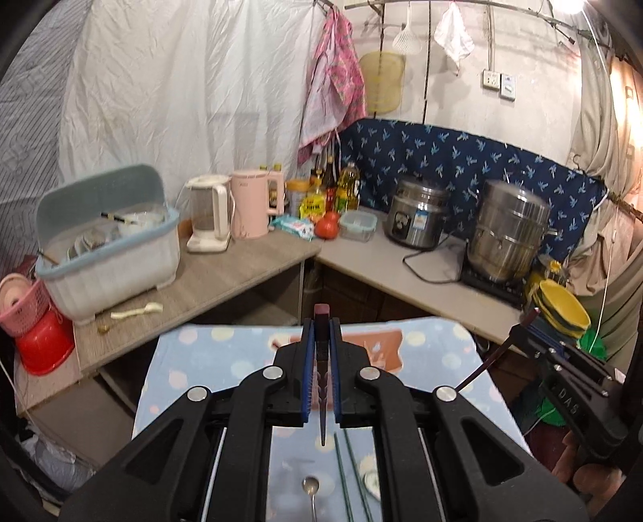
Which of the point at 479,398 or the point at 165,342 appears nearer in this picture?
the point at 479,398

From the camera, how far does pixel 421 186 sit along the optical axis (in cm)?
85.4

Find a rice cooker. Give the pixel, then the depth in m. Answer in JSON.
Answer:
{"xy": [418, 217], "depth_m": 0.887}

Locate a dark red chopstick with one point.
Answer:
[322,386]

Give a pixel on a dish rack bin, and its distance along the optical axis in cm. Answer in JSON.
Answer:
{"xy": [109, 249], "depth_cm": 37.4}

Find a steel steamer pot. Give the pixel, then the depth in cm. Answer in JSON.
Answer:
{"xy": [510, 237], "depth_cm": 60.7}

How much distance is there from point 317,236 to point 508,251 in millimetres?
711

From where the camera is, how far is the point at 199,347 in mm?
464

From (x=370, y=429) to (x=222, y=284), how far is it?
0.487m

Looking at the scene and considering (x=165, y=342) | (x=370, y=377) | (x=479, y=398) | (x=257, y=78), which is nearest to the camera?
(x=370, y=377)

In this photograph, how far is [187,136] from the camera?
2.151ft

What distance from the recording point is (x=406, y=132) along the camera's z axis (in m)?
1.046

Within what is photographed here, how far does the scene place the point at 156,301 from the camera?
0.510 metres

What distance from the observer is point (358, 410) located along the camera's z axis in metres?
0.064

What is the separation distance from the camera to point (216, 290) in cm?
58.8

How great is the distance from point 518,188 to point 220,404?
886 millimetres

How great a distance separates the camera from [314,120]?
108.7 cm

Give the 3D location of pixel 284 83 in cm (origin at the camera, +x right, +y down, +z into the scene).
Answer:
(-16.6, -78.7, 88.3)

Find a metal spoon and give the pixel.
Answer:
[312, 488]

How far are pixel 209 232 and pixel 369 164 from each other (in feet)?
3.019

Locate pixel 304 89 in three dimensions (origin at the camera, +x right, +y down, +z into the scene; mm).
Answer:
(-84, -812, 966)

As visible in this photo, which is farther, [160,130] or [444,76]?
[444,76]
